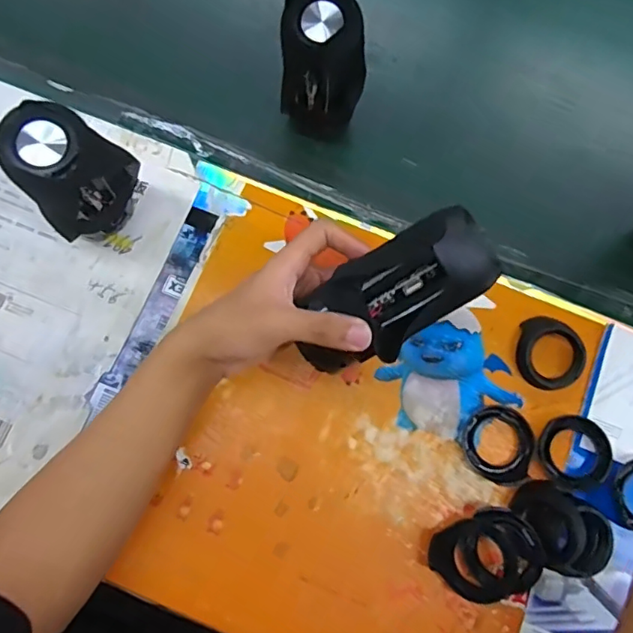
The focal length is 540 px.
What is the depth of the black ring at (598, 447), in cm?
47.2
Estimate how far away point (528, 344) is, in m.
0.470
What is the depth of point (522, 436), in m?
0.469
